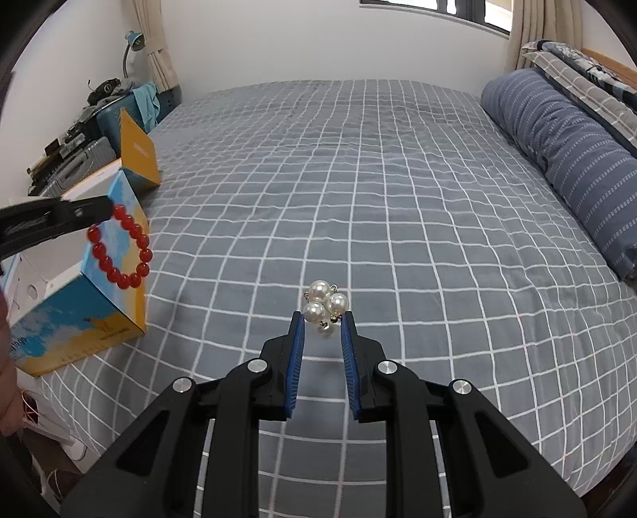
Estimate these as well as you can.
The point at (461, 279) and the point at (266, 52) differ in depth, and the closer of them is the point at (461, 279).
The point at (337, 419) sits 16.9 cm from the camera.
The actual distance between the point at (337, 419) and the point at (266, 52) is close to 128.0 cm.
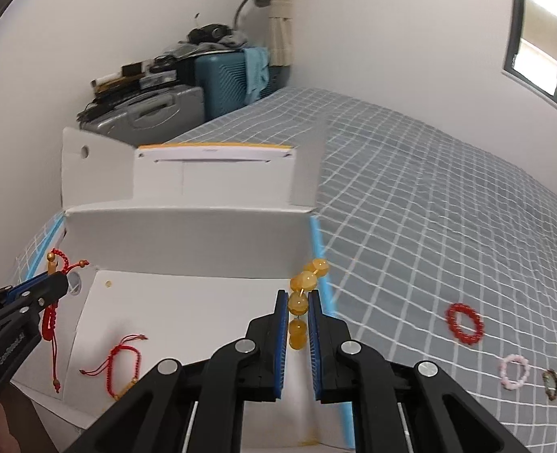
The point at (168, 98) and the point at (100, 215) differ in depth, and the closer of them is the point at (100, 215).
The point at (262, 306) sits 30.8 cm from the camera.
The actual distance between the point at (262, 306) and the point at (296, 92) is close to 102.6 cm.
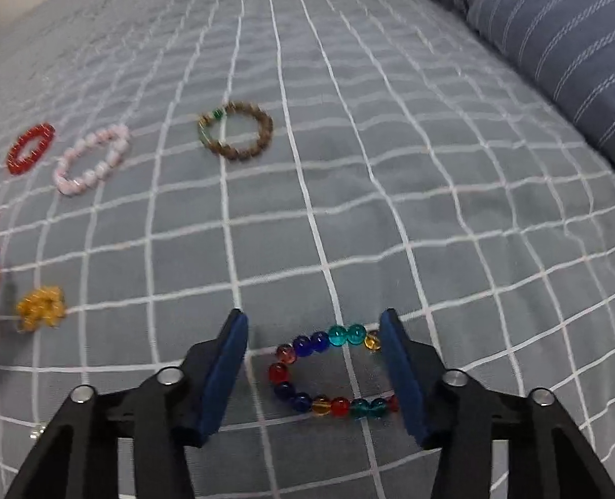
The point at (573, 337) and the point at (516, 24) differ in depth, and the closer of them is the point at (573, 337).
The point at (276, 282) sits 16.2 cm from the camera.
The actual distance between the point at (573, 337) and the point at (400, 85) is close to 25.3 cm.
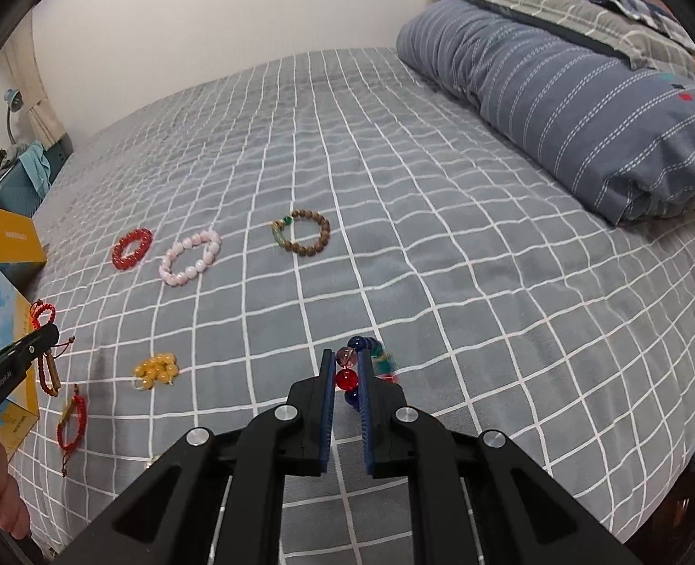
The point at (144, 190) and the point at (289, 82) differ in depth, and the closer of them is the point at (144, 190).
The point at (284, 386) sits 18.5 cm from the camera.
The actual distance between the point at (152, 346) and the point at (289, 82) is close to 79.4 cm.
